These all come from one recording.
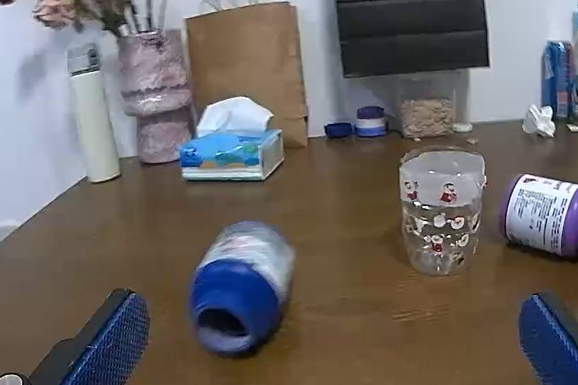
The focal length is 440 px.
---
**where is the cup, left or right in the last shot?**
right

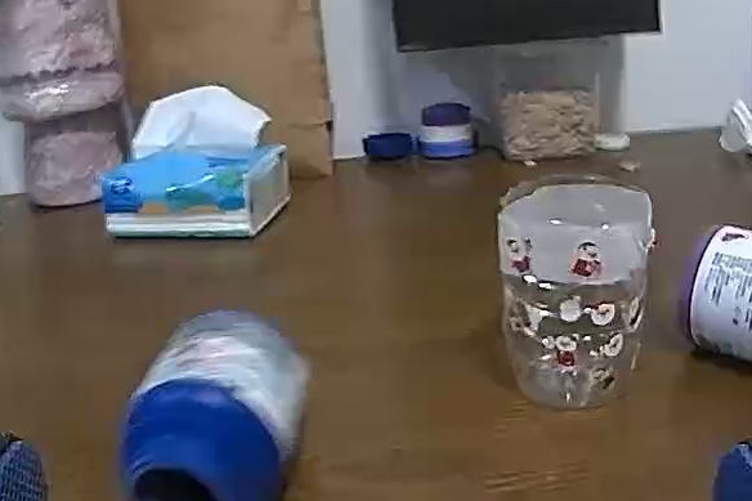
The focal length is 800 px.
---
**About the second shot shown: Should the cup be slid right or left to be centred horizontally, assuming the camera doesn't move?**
left

